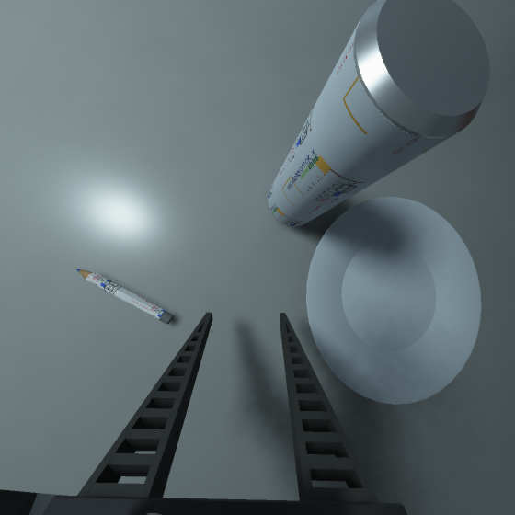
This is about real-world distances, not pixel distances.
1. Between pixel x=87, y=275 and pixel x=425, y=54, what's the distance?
around 0.23 m
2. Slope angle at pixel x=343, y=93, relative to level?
around 90°
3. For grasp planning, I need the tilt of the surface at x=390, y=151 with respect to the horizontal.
around 90°
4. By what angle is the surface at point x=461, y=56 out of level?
around 0°
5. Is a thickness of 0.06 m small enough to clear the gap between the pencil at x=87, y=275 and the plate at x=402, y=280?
yes
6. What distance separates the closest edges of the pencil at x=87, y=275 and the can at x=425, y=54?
around 0.13 m
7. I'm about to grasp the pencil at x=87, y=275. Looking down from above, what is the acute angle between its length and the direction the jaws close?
around 30°
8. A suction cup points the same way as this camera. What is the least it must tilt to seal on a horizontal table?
around 11°
